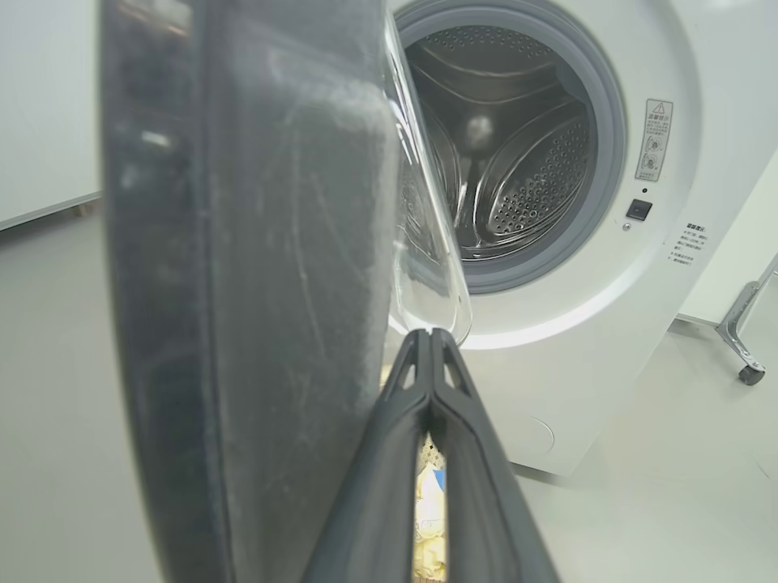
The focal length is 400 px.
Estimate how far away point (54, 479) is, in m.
0.514
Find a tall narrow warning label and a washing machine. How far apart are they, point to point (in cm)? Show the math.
Tall narrow warning label: pixel (658, 139), depth ~ 41.1 cm
Washing machine: pixel (580, 347), depth ~ 52.9 cm
Offset in the image plane ~ 24.0 cm
Depth offset = 52.9 - 41.1 = 11.8 cm
Distance = sqrt(offset in the image plane**2 + depth offset**2) = sqrt(24.0**2 + 11.8**2) = 26.7 cm
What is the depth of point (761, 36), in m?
0.341
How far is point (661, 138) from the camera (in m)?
0.410
